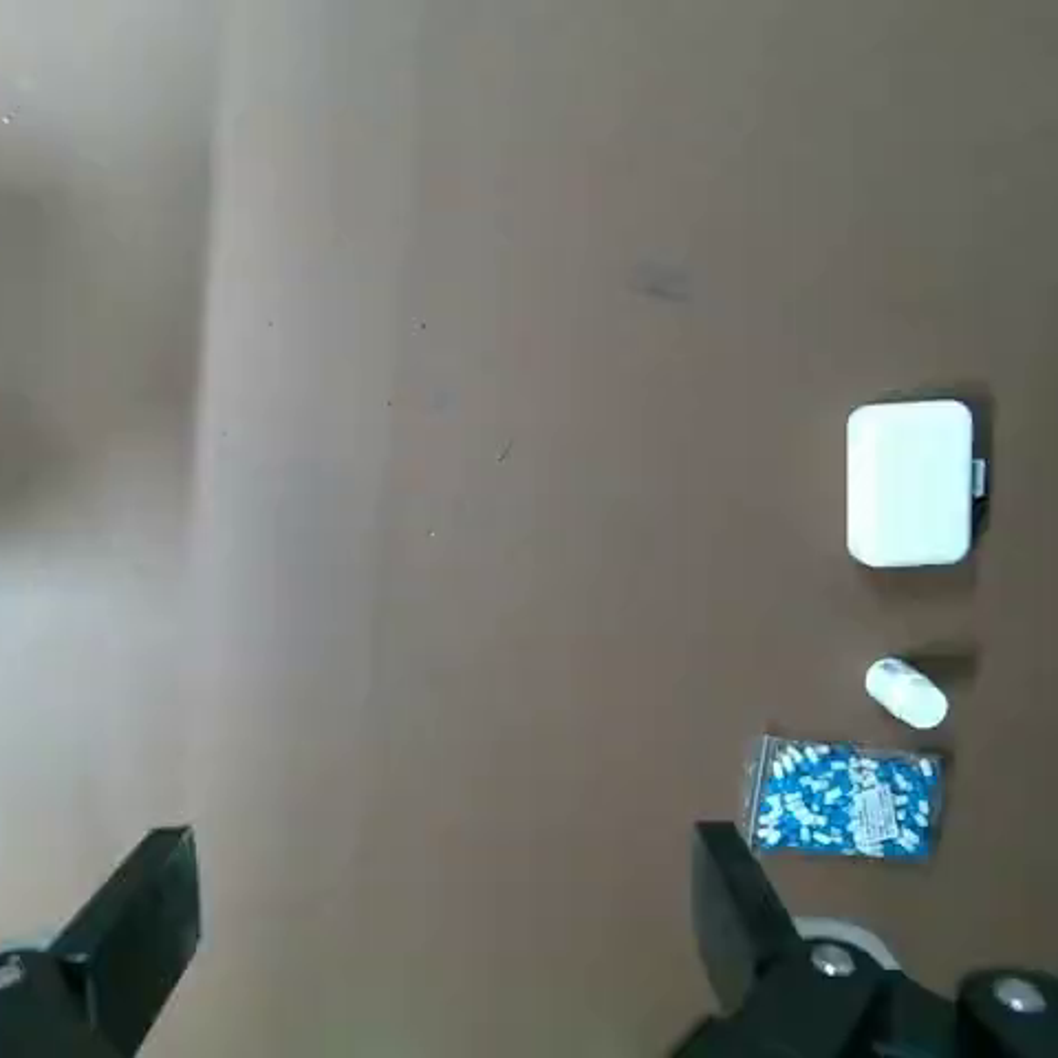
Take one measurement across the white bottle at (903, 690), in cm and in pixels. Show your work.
True span ≈ 5.8 cm
Edges: (874, 666), (941, 722)
Span in pixels = √((941 − 874)² + (722 − 666)²) = 87 px
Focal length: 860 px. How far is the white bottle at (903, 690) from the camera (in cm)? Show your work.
Distance = focal length × true span ÷ span in pixels = 860 × 5.8 ÷ 87 = 57.3 cm
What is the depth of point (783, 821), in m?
0.619
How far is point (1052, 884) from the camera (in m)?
0.633
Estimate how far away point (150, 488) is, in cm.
58.5
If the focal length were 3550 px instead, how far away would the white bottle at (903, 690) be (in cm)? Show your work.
Distance = focal length × true span ÷ span in pixels = 3550 × 5.8 ÷ 87 = 236.7 cm
